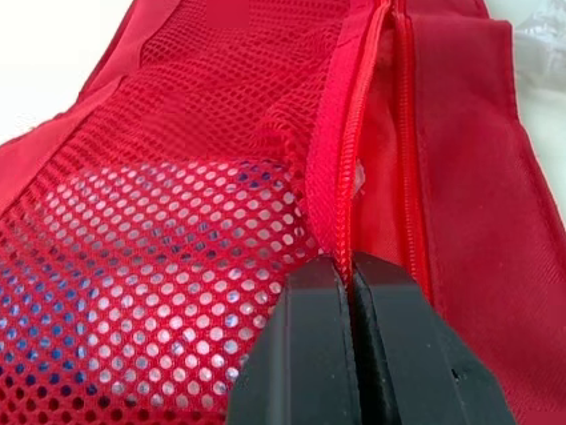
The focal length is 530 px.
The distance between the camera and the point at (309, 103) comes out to 148 millimeters.
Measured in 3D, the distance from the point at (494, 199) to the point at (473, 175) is 9 millimeters.
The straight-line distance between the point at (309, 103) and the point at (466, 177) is 48 millimeters.
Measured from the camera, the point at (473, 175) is 140 millimeters away.
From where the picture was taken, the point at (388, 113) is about 151 millimeters away.
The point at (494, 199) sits 134 millimeters from the camera.
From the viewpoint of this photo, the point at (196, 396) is 103 millimeters away.
